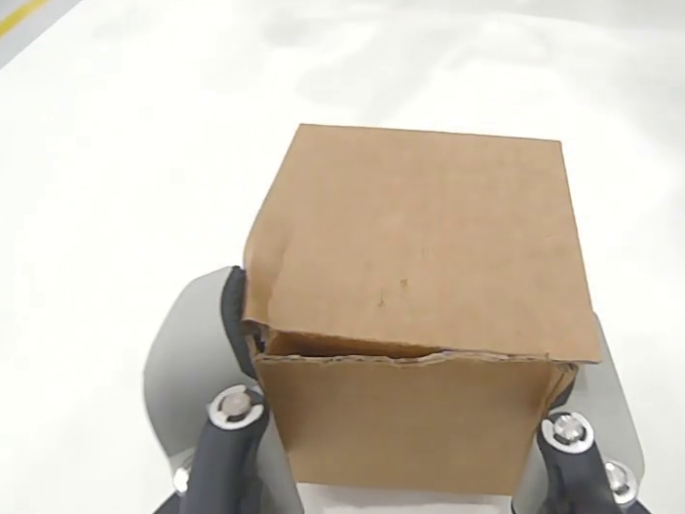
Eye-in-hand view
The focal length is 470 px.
Measured side to side, is the small brown cardboard carton larger than 11cm? Reply YES or NO.
NO

How far into the scene is the small brown cardboard carton, counting from the camera?
About 10.1cm from the camera.

